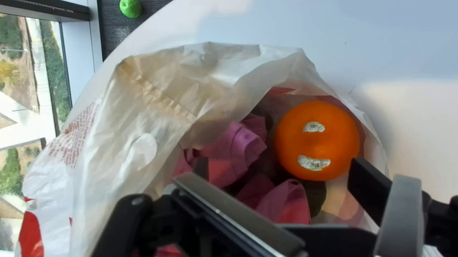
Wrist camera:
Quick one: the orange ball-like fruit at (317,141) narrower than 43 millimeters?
no
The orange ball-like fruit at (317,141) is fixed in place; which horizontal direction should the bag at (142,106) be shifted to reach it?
right
